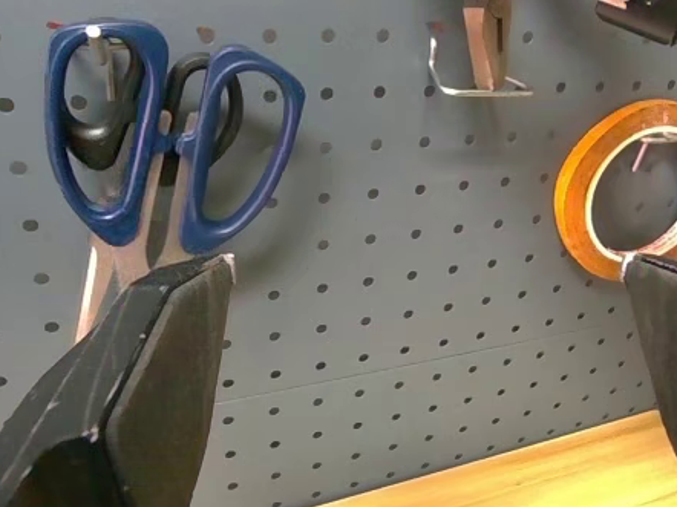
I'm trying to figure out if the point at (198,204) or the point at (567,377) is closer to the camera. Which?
The point at (198,204).
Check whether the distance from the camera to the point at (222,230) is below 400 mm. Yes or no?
Yes.
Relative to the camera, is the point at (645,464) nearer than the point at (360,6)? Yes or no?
No.
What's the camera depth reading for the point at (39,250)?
252 mm.
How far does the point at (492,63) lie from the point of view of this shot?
246 mm.
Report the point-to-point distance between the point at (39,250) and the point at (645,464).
389 mm.
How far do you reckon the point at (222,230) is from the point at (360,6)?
105 mm.
